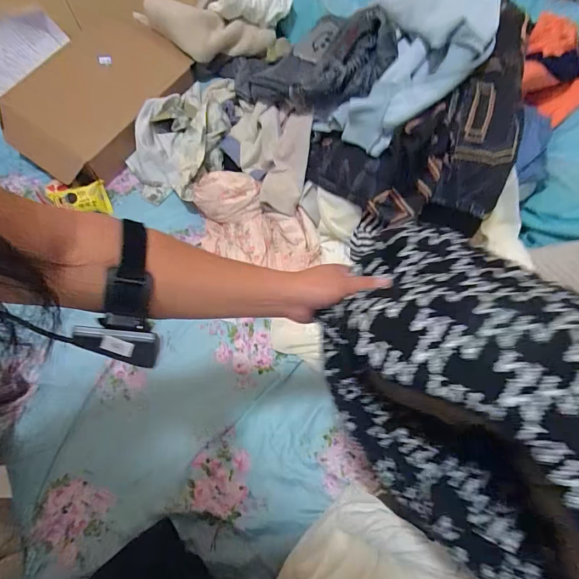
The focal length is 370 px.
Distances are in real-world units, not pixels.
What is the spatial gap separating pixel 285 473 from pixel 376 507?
6.73 inches

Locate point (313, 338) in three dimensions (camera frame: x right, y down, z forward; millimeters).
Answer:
(42, 86, 656)

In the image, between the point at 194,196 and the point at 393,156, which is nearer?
the point at 393,156

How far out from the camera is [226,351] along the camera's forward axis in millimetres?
675

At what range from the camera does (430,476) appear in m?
0.33

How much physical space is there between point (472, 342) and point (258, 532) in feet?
1.51

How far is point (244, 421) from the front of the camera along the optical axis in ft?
2.04

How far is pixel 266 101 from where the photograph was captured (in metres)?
0.74

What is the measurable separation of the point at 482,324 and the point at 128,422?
58.9 centimetres

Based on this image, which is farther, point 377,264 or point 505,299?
point 377,264

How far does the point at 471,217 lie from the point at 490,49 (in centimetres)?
23.0

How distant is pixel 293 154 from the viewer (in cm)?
71.6

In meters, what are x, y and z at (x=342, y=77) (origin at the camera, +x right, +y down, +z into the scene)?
(0.081, -0.326, 0.581)

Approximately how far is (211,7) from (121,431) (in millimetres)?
1027

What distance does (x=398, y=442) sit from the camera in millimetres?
347

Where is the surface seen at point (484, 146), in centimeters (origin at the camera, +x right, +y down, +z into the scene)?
(28.7, -21.0, 56.0)

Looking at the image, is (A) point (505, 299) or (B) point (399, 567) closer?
(A) point (505, 299)

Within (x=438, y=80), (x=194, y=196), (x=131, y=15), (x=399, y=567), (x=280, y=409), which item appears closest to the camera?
(x=399, y=567)

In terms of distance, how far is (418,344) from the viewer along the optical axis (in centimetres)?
27.5

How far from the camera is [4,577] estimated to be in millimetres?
473

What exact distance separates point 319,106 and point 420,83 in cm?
16.5

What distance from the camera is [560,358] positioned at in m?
0.25

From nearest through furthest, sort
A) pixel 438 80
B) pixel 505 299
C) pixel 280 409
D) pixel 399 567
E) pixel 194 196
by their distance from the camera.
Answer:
pixel 505 299 → pixel 399 567 → pixel 438 80 → pixel 280 409 → pixel 194 196
